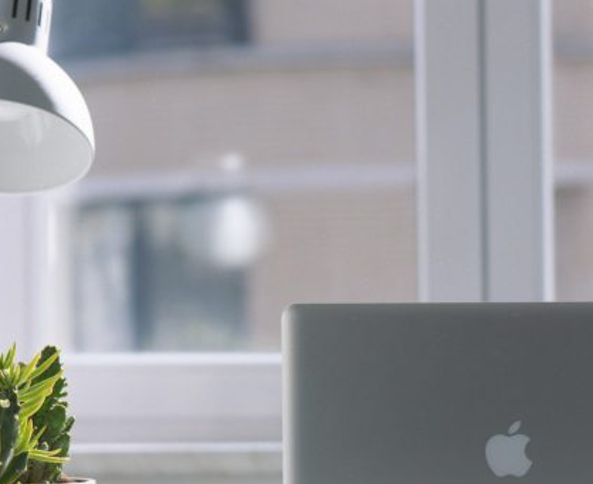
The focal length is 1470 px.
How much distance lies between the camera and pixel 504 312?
115 cm

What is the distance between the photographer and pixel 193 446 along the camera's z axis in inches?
85.8

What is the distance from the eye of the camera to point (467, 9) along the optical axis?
7.34ft

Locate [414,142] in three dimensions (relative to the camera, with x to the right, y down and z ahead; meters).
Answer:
(0.18, -0.15, 2.28)

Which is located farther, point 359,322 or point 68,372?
point 68,372

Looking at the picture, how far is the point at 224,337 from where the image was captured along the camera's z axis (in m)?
2.29

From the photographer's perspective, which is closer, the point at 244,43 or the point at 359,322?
the point at 359,322

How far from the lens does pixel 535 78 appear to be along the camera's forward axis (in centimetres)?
223

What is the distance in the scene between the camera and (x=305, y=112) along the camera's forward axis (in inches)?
90.1

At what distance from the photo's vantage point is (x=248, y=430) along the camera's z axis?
2.25m

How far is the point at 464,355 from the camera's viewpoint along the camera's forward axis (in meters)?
1.15

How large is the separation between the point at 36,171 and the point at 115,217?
0.98 m

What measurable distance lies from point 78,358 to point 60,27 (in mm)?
522

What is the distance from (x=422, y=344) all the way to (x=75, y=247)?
49.4 inches

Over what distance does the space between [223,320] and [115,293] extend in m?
0.18

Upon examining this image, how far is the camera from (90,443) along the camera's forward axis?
7.36 feet

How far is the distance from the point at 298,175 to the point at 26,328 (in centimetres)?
49

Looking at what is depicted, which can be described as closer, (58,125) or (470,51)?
(58,125)

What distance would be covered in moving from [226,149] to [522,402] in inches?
47.7

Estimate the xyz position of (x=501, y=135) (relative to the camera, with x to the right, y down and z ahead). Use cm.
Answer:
(31, -16, 223)

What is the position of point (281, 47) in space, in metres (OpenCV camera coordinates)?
(-0.02, -0.30, 2.30)
